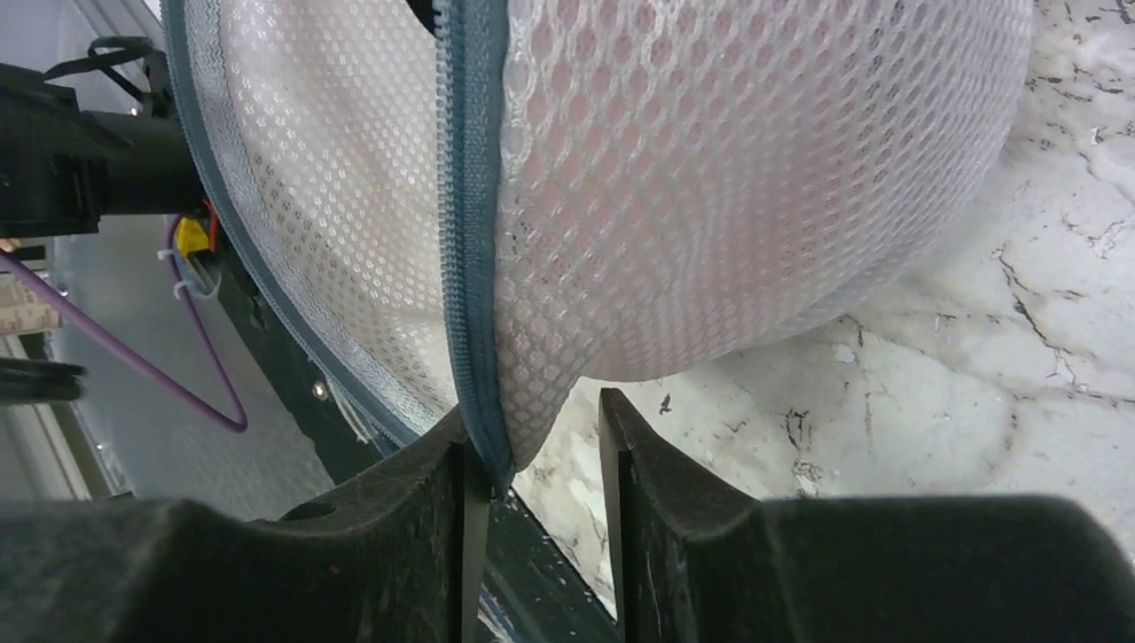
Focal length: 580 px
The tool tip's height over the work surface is 2.8 inches.
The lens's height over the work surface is 7.2 inches.
